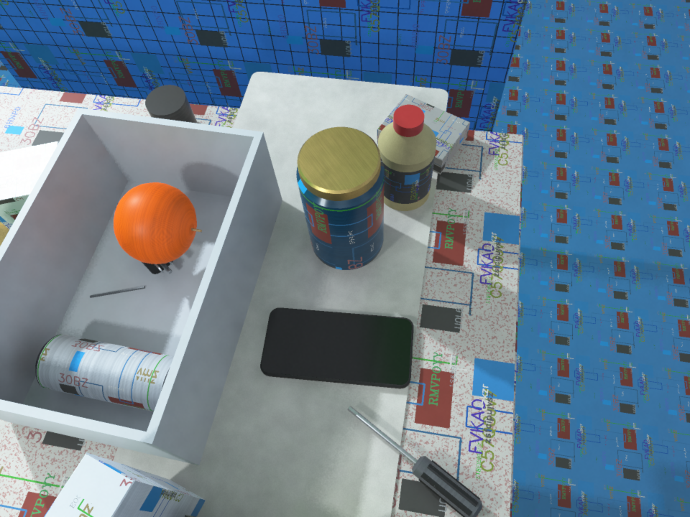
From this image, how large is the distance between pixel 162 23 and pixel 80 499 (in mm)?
920

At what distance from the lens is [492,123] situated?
1115mm

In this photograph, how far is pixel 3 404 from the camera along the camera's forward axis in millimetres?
428

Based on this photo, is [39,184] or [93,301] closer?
[39,184]

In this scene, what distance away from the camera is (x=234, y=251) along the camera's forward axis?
20.30 inches

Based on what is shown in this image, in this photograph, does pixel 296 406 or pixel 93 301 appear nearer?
pixel 296 406

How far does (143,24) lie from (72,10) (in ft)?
0.443

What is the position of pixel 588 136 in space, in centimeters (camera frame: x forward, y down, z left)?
(171.9, -38.0, -75.8)

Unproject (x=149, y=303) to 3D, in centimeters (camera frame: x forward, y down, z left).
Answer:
(59.1, 4.8, 21.0)

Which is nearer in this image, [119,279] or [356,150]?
[356,150]

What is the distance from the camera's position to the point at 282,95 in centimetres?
72.5

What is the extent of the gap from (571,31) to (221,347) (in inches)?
74.83

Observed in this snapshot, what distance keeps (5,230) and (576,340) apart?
4.283 feet

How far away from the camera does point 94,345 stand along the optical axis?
0.522 metres

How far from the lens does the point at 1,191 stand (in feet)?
1.918

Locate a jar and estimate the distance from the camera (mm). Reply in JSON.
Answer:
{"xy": [342, 196], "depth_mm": 475}

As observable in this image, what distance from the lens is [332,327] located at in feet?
1.840

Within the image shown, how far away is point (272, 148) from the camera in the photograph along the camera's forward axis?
68.4 centimetres
